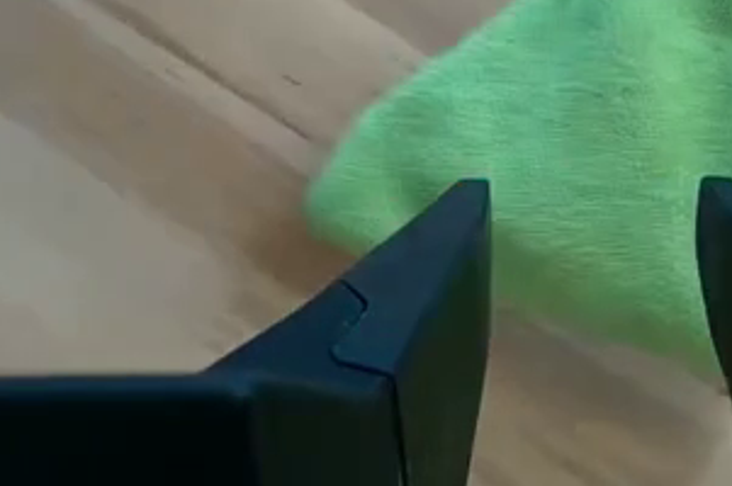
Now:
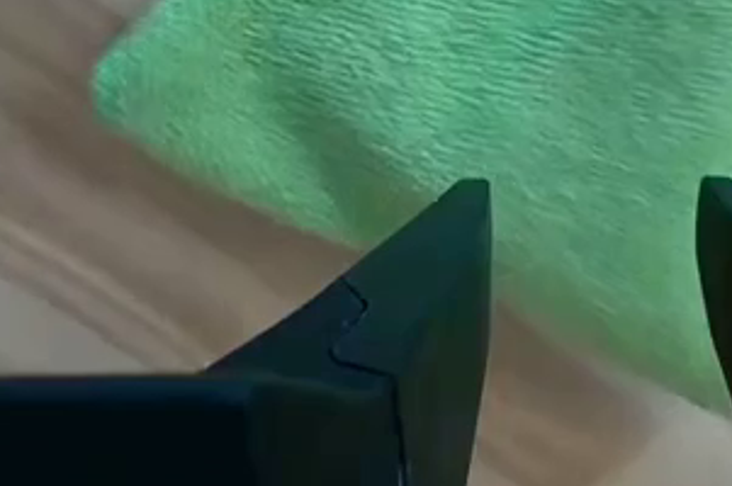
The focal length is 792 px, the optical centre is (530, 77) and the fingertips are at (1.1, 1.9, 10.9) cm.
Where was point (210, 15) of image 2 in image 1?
[365, 151]
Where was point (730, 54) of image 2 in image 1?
[651, 109]
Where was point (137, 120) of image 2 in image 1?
[326, 219]
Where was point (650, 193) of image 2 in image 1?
[631, 198]
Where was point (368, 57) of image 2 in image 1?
[453, 154]
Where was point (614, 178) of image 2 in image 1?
[606, 193]
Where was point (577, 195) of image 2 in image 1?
[588, 208]
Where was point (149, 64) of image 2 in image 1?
[333, 186]
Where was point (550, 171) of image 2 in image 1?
[569, 197]
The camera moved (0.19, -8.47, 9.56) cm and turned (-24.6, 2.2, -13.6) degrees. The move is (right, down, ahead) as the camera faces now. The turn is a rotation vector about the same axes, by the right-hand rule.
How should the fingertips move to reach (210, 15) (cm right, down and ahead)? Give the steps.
Same point in image 1: (365, 151)
Lens distortion: small
With the camera's turn undone = (365, 151) rotated by (24.6, -2.2, 13.6) degrees = (350, -247)
Shift in y = -247 - 15 = -262 px
Pixels from centre = -247 - 77 = -324 px
Depth = (focal length × move down - pixels from centre × move ahead) / shift = (792 × (-8.47) - (-324) × 9.56) / (-262) = (-6708.24 - (-3097.44)) / (-262) = -3610.8 / (-262) = 13.8 cm
Right of the camera = (x - centre x) × depth / focal length = (210 - 530) × 13.8 / 792 = -5.6 cm
Down from the camera = (y - centre y) × depth / focal length = (15 - 77) × 13.8 / 792 = -1.1 cm
Offset = (right, down, depth) - fingertips = (-5.6, -1.1, 13.8) - (1.1, 1.9, 10.9) = (-6.7, -3.0, 2.9) cm
Would closing now pinch that exact spot? no
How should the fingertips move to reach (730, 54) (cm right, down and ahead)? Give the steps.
Same point in image 1: (651, 109)
Lens distortion: small
With the camera's turn undone = (651, 109) rotated by (24.6, -2.2, 13.6) degrees = (658, -216)
Shift in y = -216 - 54 = -270 px
Pixels from centre = -216 - 77 = -293 px
Depth = (focal length × move down - pixels from centre × move ahead) / shift = (792 × (-8.47) - (-293) × 9.56) / (-270) = (-6708.24 - (-2801.08)) / (-270) = -3907.16 / (-270) = 14.5 cm
Right of the camera = (x - centre x) × depth / focal length = (730 - 530) × 14.5 / 792 = 3.7 cm
Down from the camera = (y - centre y) × depth / focal length = (54 - 77) × 14.5 / 792 = -0.4 cm
Offset = (right, down, depth) - fingertips = (3.7, -0.4, 14.5) - (1.1, 1.9, 10.9) = (2.6, -2.3, 3.6) cm
Would closing now pinch that exact spot? no
